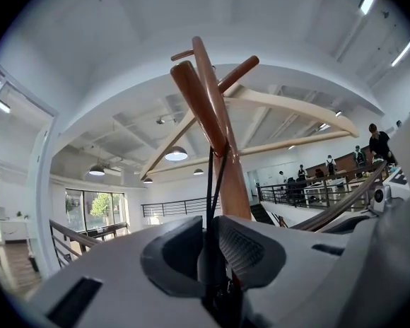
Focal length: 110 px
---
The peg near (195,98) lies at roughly 0.09 m from the camera.
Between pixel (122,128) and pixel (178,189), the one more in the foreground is pixel (122,128).
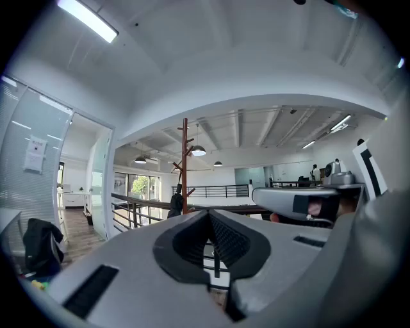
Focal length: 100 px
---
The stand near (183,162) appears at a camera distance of 0.66 m.
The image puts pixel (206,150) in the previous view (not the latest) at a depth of 5.68 m.
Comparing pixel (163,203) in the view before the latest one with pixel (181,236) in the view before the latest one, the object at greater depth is pixel (163,203) in the view before the latest one.
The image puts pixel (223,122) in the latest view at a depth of 3.90 m.
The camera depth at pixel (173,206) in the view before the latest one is 5.63 m.
